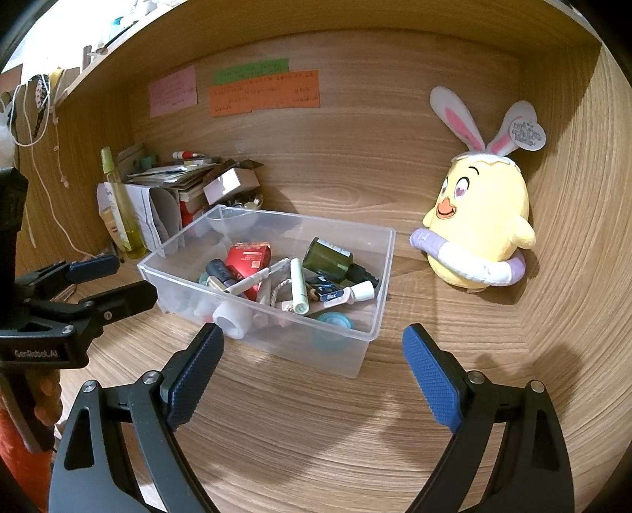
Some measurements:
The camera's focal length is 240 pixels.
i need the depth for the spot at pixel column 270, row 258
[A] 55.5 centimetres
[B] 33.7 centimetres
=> B
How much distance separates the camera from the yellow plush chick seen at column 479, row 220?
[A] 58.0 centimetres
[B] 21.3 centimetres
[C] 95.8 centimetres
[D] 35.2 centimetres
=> B
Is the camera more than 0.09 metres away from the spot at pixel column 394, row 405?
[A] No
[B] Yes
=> B
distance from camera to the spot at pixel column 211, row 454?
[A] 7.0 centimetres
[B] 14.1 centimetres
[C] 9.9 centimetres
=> B
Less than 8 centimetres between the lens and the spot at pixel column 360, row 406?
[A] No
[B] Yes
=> A
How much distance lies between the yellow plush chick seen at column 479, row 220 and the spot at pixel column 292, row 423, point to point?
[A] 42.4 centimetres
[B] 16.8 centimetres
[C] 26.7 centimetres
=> C
